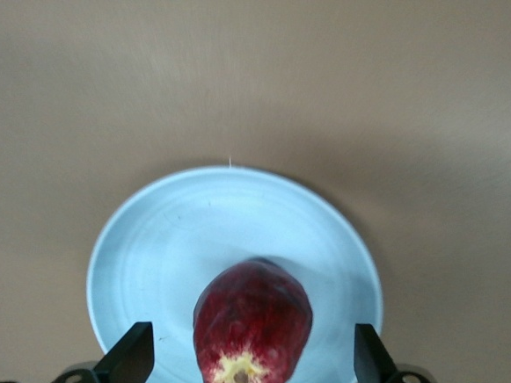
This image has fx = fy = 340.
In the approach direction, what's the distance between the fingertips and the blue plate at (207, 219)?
71 millimetres
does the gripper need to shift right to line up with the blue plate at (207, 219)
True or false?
false
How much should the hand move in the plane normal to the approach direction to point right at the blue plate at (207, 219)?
left 36 millimetres and up 53 millimetres
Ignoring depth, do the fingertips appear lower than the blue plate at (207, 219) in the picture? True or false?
true
